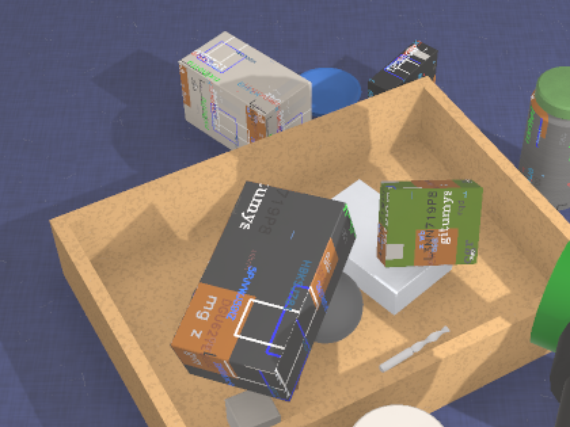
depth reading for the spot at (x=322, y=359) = 100.6 cm
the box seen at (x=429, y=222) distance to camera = 100.6 cm
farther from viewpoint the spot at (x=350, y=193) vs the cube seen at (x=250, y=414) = the spot at (x=350, y=193)
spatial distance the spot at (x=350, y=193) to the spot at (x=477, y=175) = 12.6 cm
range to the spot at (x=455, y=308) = 104.1 cm
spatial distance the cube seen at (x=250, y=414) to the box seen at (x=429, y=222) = 23.2 cm
